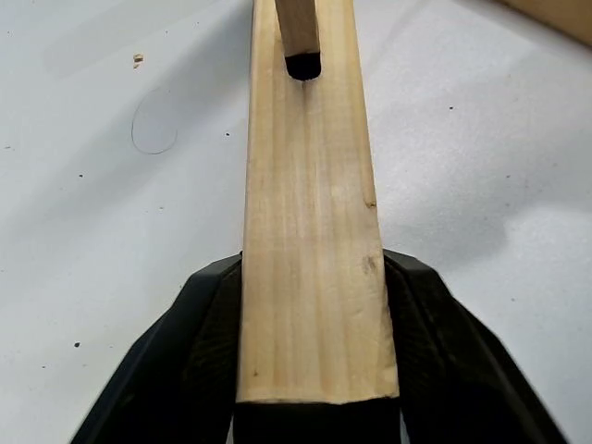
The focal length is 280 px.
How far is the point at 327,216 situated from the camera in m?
0.084

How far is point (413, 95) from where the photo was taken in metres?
0.125

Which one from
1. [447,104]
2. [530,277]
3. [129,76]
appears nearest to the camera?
[530,277]

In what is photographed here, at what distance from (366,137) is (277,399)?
0.083 m

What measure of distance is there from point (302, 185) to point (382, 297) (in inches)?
1.63

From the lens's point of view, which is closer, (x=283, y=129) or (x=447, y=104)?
(x=283, y=129)

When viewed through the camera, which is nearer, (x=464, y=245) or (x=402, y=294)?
(x=402, y=294)

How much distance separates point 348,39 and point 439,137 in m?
0.053

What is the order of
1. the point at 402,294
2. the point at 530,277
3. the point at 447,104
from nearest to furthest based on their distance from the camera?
the point at 402,294
the point at 530,277
the point at 447,104

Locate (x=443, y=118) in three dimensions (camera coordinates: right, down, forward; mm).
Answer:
(59, -51, 119)

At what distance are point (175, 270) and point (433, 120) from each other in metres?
0.123

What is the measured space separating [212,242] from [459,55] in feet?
0.454

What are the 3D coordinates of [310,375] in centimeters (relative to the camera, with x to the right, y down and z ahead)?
(0.1, 3.4, 7.0)

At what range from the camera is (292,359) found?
0.071 meters

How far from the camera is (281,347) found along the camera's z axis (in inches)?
2.83

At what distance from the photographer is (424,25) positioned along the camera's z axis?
0.446 ft

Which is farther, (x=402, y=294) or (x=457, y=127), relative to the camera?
(x=457, y=127)

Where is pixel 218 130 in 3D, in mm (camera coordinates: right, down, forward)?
(-40, -50, 130)

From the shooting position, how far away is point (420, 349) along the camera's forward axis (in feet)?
0.198

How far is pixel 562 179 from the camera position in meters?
0.105

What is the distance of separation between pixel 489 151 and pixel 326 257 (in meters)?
0.085

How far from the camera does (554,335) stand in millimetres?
89

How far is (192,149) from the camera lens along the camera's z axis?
0.422 ft
